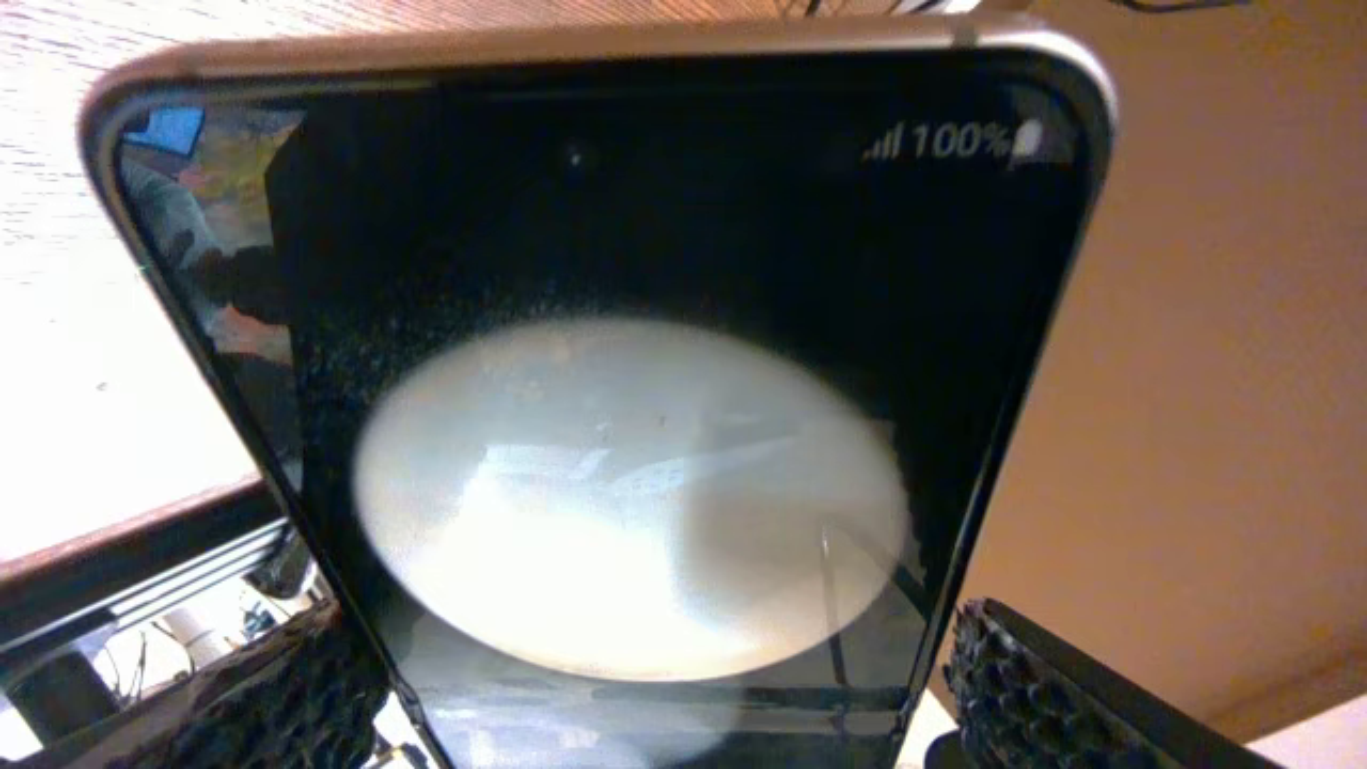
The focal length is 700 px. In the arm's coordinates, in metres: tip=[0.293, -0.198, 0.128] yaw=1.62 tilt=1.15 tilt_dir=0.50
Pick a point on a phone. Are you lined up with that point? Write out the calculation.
Phone: pixel (609, 285)
Spot straight below the gripper: (677, 631)
Offset right in the image ≈ 0.021 m, ignoring height (the point only appears left of the landing spot because of the viewpoint)
Offset up in the image ≈ 0.042 m
Image right, in the arm's axes = (cos(yaw), sin(yaw)) = (cos(1.62), sin(1.62)) = (-0.049, 0.999)
Image up, in the arm's axes = (-sin(yaw), cos(yaw)) = (-0.999, -0.049)
Move = offset right × image right + offset up × image up = 0.021 × (-0.049, 0.999) + 0.042 × (-0.999, -0.049) = (-0.043, 0.019) m
Target = tip + move = (0.293, -0.198) + (-0.043, 0.019) = (0.250, -0.179) m
Distance to move = √((-0.043)² + 0.019²) = 0.047 m
Lined up (within 0.02 m)? 0.047 ≥ 0.02, so no
